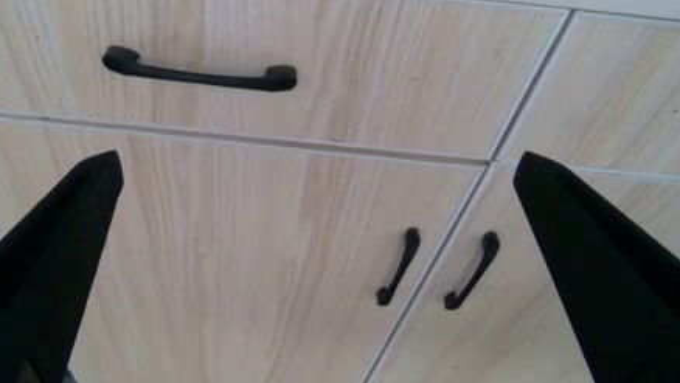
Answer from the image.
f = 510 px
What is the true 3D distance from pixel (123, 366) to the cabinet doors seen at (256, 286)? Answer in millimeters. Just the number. 322
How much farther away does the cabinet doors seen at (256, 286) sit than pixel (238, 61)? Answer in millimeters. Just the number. 218
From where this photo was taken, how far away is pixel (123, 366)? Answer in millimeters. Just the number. 717
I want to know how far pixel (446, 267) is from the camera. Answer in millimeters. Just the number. 508
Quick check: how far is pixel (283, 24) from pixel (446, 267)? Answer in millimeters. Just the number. 299
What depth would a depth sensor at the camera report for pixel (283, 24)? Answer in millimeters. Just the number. 297
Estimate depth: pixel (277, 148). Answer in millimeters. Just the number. 376
